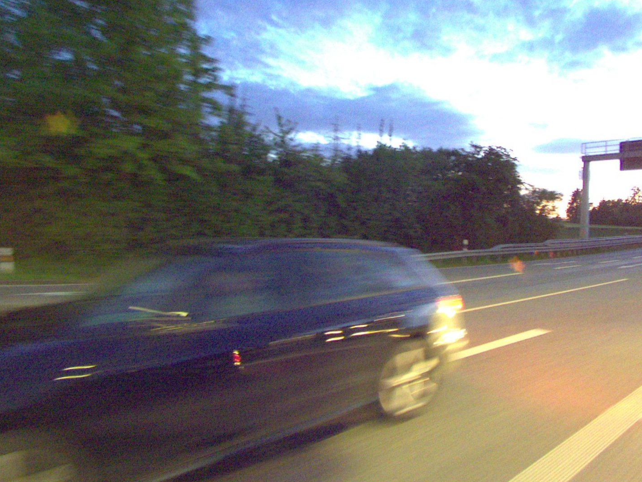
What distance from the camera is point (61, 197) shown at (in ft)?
59.4

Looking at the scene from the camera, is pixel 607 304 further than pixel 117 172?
No

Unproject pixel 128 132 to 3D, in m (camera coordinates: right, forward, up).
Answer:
(-7.94, 18.48, 4.32)

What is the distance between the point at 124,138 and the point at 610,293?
1534 centimetres

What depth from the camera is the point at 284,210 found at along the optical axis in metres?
22.8

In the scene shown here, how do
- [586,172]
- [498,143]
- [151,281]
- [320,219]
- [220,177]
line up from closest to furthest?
[151,281], [220,177], [320,219], [498,143], [586,172]

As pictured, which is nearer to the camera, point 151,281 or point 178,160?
point 151,281

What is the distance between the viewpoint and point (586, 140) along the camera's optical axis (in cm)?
3631

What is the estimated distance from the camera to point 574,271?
17356 mm

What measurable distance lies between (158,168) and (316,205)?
8073 mm

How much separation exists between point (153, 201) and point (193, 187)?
5.47 ft

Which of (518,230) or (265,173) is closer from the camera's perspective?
(265,173)

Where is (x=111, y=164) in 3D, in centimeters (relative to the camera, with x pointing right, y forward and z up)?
(-1004, 2144, 352)

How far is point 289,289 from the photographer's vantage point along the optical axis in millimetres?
4497

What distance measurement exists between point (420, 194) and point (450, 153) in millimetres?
7698

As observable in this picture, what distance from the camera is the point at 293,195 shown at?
23.0 metres

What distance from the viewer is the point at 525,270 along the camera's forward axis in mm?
17929

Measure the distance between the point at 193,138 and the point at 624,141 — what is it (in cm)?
3321

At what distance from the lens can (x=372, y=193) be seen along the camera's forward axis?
81.6ft

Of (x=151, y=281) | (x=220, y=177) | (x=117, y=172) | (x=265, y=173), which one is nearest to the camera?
(x=151, y=281)

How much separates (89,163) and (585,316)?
18.3 m

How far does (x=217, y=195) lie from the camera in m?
20.1

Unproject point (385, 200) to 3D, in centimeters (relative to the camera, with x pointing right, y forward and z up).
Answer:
(377, 2607, 225)
